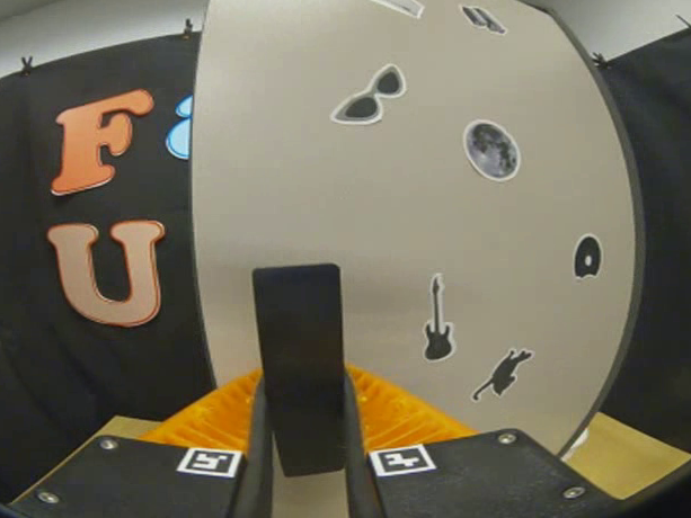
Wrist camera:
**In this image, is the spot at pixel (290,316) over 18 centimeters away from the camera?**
no

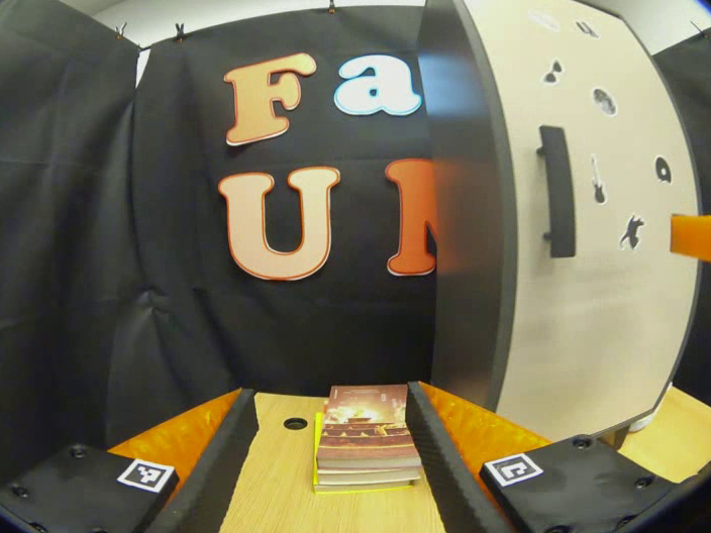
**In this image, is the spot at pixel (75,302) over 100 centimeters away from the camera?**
no

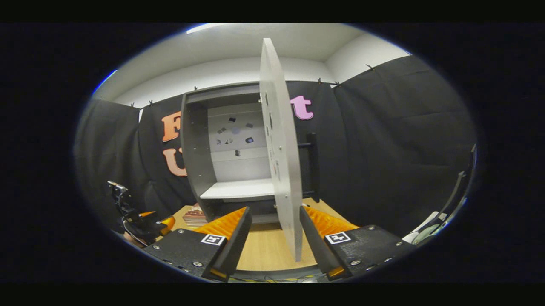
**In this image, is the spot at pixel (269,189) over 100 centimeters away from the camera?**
no

